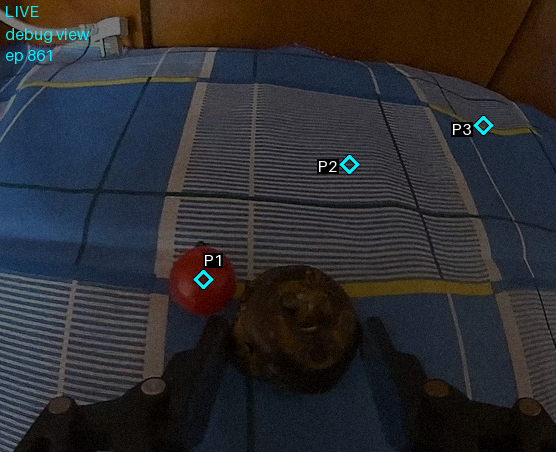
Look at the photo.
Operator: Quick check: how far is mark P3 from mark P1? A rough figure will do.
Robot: 27 centimeters
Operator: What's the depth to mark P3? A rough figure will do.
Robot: 24 centimeters
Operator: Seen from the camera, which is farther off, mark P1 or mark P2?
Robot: mark P2
